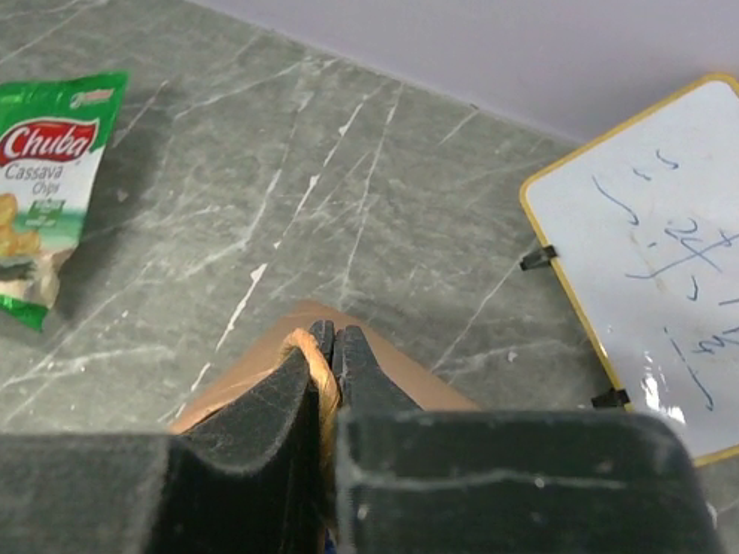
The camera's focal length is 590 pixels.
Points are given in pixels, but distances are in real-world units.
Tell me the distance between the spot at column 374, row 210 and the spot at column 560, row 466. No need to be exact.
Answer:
58 centimetres
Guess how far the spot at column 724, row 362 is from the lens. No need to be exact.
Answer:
49 centimetres
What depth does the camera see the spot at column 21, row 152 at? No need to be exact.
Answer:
61 centimetres
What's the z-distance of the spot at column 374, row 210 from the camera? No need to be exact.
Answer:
62 centimetres
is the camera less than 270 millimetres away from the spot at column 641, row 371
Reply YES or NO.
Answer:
NO
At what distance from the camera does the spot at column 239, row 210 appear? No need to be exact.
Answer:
62 centimetres
